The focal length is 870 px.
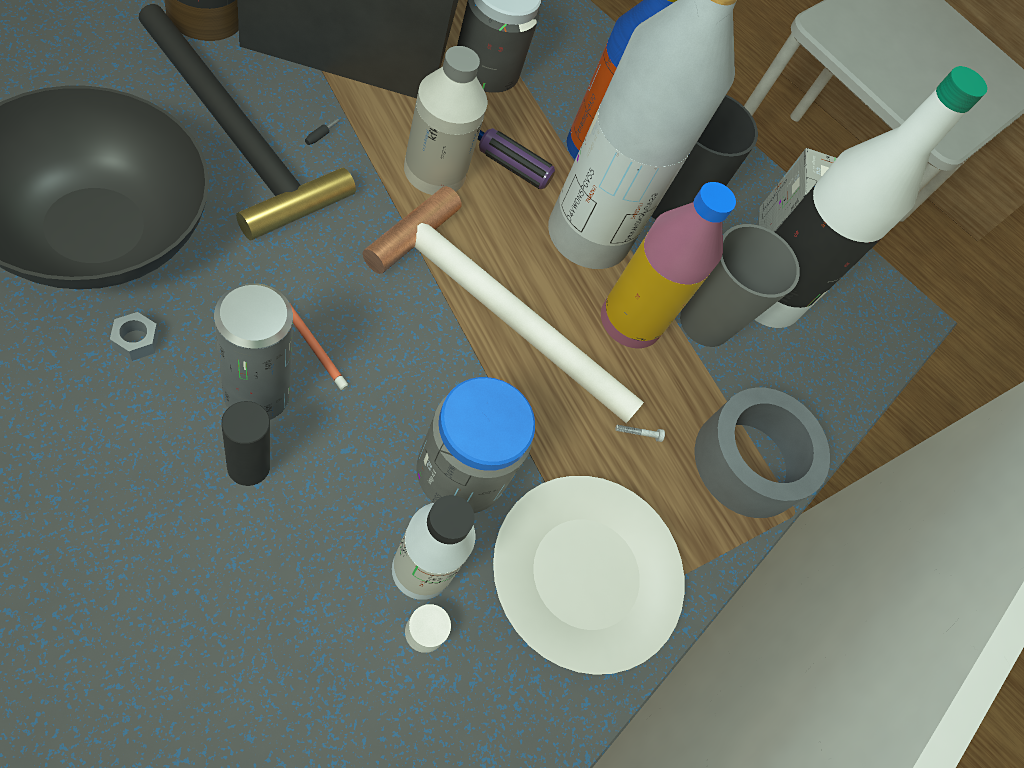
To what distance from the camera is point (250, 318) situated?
1.972 feet

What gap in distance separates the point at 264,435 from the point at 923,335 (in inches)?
27.55

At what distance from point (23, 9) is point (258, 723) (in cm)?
70.7

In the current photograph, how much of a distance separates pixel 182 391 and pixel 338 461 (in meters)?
0.139

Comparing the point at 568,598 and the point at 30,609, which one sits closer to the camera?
the point at 30,609

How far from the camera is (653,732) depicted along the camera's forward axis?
100.9 centimetres

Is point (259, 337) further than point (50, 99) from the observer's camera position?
No

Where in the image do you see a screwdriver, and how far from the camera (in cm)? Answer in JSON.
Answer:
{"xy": [516, 158], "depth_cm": 87.0}

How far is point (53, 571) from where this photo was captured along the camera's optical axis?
62.3cm

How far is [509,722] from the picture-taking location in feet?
2.139

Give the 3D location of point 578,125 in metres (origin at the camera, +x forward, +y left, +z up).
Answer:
(0.897, -0.069, 0.267)

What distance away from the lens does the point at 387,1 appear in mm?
808

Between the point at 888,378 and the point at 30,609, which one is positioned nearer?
the point at 30,609

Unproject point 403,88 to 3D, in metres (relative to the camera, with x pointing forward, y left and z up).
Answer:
(0.898, 0.112, 0.306)

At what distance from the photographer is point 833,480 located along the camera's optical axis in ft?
5.968

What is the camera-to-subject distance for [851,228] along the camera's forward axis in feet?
2.444

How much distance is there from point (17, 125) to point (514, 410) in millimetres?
485

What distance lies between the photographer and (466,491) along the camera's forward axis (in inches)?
26.11
